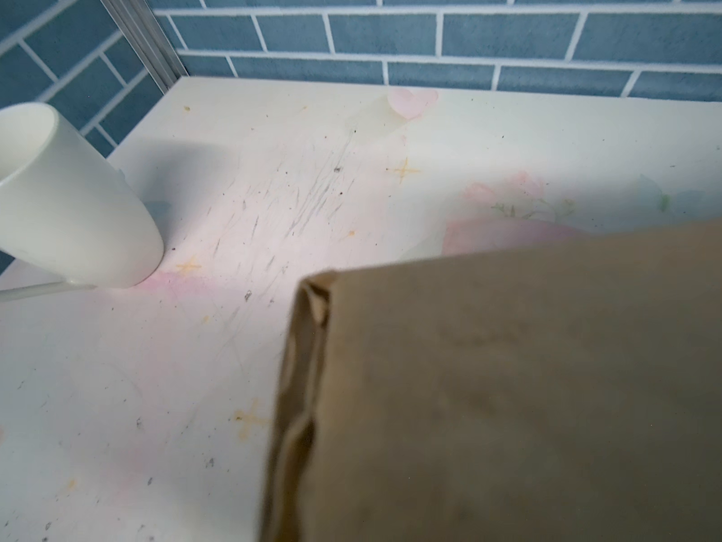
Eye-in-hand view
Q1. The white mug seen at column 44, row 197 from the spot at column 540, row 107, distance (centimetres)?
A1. ~37.6 cm

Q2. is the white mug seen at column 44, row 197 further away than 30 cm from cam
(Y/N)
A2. N.

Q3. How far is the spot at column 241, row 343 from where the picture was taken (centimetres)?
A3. 21.5 cm, roughly.

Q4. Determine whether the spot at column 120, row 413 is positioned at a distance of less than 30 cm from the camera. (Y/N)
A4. Y.

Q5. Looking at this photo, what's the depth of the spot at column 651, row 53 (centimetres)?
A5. Approximately 27.6 cm.

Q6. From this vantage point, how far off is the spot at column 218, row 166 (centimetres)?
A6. Around 32.4 cm.

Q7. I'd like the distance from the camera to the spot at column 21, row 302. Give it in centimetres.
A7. Somewhere near 27.4 cm.

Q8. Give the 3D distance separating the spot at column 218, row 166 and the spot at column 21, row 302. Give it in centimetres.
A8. About 19.7 cm apart.

